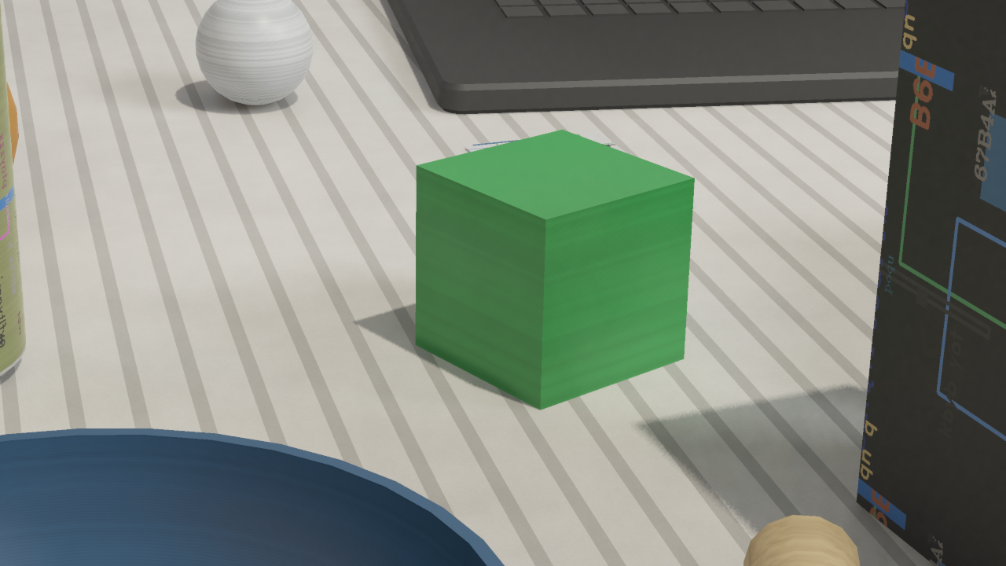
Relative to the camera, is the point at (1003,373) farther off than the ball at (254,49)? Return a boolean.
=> false
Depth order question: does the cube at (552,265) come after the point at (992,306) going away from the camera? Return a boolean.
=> true
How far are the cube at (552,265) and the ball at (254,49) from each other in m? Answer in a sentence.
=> Measured point to point, the cube at (552,265) and the ball at (254,49) are 0.269 m apart.
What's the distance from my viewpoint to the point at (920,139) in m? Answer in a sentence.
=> The image puts the point at (920,139) at a depth of 0.437 m.
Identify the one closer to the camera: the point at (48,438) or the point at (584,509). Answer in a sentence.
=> Of the point at (584,509) and the point at (48,438), the one nearer the lens is the point at (48,438).
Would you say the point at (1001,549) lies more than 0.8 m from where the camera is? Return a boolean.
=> false
